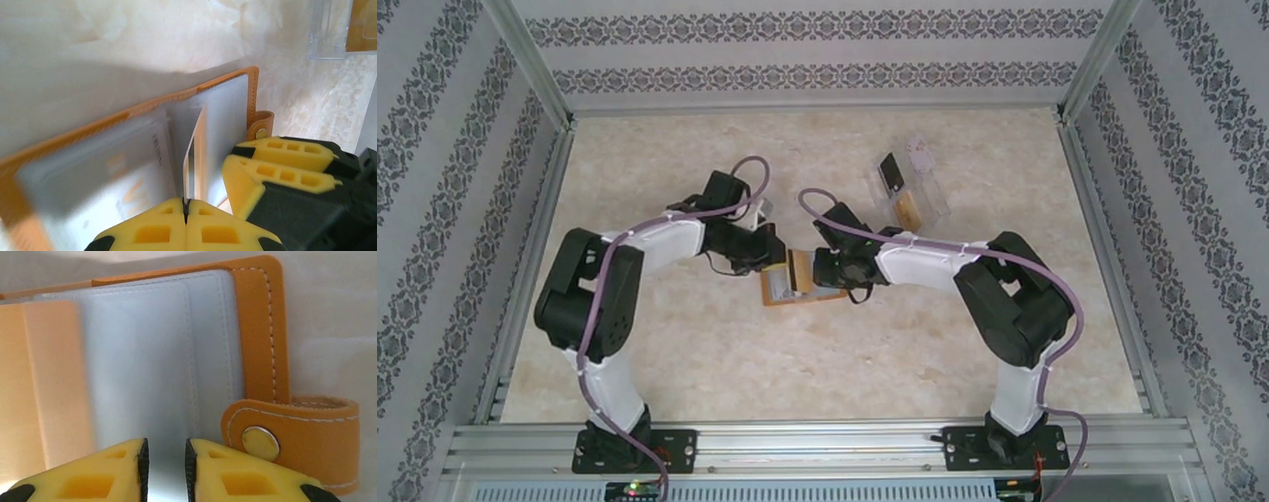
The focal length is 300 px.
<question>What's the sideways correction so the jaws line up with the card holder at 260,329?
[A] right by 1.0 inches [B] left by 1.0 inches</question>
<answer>A</answer>
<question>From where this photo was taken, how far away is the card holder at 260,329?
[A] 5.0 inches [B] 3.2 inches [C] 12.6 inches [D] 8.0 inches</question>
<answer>B</answer>
